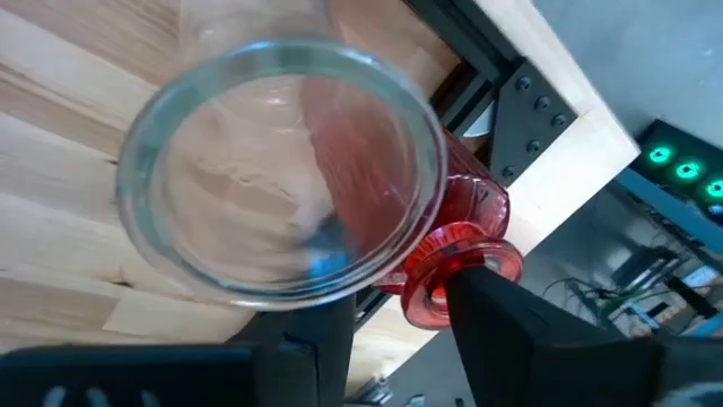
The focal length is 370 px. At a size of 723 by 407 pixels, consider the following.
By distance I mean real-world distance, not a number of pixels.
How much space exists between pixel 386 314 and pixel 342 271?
0.840 feet

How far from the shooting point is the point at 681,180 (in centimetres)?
135.3

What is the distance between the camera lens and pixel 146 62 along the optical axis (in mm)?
161

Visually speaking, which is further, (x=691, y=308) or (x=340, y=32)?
(x=691, y=308)

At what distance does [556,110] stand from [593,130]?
7.4 cm

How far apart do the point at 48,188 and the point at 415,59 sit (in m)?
0.20

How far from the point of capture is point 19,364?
35 millimetres

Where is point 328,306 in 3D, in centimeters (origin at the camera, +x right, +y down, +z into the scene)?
(-0.8, 2.0, 7.2)

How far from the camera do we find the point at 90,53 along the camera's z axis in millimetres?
153

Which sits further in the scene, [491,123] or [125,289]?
[125,289]

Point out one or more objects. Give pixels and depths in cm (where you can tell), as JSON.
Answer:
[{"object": "clear vase", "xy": [282, 185]}, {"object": "red bottle", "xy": [445, 244], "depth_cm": 10.1}]

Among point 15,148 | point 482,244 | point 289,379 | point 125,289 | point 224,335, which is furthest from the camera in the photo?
point 224,335

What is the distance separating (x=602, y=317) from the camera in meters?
1.99

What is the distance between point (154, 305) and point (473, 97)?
0.24 m

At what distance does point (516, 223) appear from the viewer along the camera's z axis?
0.986 feet

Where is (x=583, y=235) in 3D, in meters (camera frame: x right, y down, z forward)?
(0.915, 0.134, 1.552)

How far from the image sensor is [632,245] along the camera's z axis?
1704 mm

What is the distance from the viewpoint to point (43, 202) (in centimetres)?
18.5
